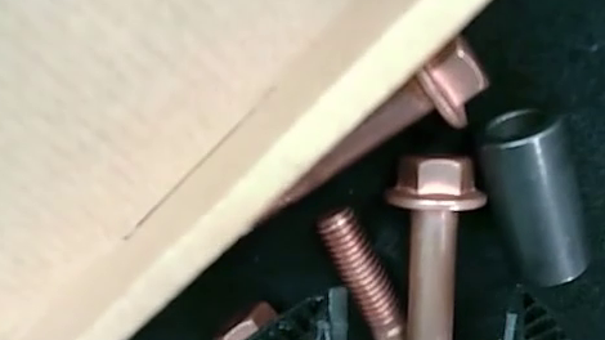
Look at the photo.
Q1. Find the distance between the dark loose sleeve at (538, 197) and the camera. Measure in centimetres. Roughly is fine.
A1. about 12 cm

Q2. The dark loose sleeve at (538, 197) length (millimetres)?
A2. about 39 mm

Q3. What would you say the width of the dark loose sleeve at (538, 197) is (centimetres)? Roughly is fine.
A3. about 2 cm

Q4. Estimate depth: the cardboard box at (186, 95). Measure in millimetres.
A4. about 116 mm

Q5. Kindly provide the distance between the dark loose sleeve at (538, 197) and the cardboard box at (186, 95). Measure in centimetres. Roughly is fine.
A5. about 7 cm

